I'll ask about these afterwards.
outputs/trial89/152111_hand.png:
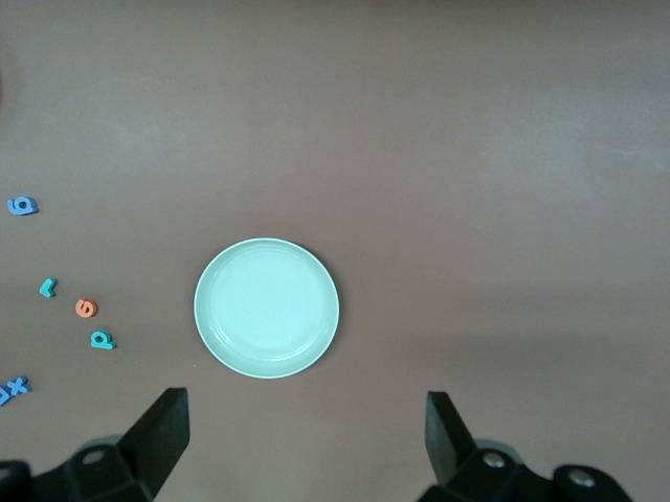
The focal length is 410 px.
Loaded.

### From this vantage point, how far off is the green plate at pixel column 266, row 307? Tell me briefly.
Depth: 573 mm.

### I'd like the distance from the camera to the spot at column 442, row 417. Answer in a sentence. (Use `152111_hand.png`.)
It's roughly 126 mm from the lens.

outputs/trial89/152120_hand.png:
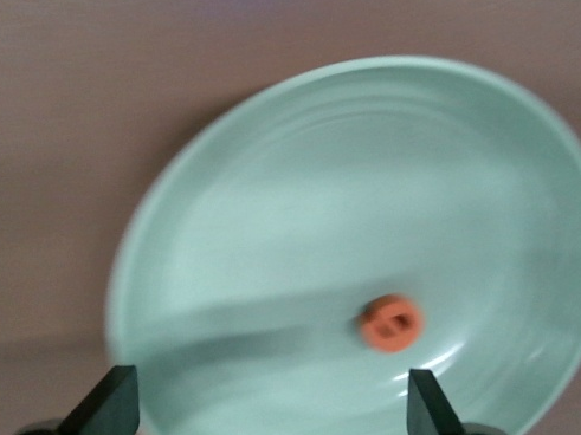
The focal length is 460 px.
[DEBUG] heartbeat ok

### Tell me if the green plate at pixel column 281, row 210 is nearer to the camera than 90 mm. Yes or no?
no

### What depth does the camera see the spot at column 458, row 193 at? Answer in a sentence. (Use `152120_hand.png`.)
It's roughly 184 mm from the lens.

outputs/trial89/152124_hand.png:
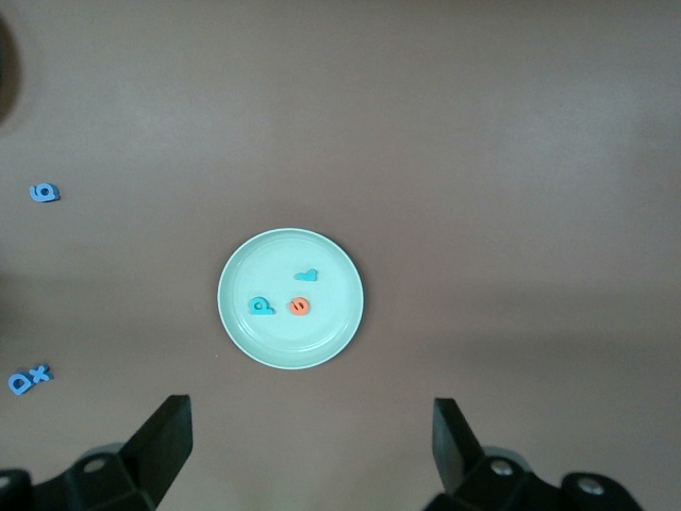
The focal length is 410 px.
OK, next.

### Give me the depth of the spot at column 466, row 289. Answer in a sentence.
Its depth is about 578 mm.

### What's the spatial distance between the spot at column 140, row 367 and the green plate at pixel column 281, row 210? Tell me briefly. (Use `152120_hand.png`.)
Just about 80 mm.

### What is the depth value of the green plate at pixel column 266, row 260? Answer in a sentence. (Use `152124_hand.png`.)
I'd estimate 569 mm.

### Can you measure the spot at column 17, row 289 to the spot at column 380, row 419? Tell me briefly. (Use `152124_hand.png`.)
Somewhere around 564 mm.

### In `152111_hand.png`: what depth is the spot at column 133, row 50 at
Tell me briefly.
533 mm.

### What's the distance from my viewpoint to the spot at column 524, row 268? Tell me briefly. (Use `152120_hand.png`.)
Looks like 198 mm.

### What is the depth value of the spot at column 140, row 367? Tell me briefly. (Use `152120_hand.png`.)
175 mm.

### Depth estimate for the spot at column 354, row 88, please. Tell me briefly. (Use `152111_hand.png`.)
Maybe 535 mm.

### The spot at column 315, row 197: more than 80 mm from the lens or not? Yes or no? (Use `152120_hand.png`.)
yes

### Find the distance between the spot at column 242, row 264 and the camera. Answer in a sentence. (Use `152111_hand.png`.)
I'd say 562 mm.

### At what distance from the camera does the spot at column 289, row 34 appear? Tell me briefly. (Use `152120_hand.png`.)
About 163 mm from the camera.

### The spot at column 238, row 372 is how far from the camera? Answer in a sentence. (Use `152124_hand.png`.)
I'd estimate 606 mm.

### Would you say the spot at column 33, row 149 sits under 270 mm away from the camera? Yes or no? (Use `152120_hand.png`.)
yes

